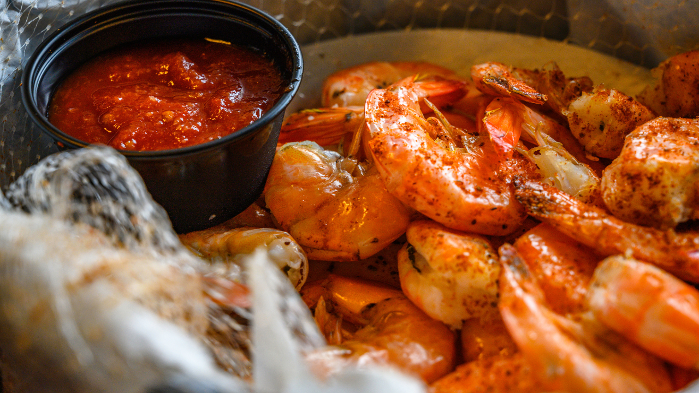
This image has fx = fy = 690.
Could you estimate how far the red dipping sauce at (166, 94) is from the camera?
17.0 centimetres

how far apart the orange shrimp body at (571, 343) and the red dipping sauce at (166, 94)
10.9 centimetres

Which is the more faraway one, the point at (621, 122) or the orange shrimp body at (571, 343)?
the point at (621, 122)

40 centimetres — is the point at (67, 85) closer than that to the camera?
yes

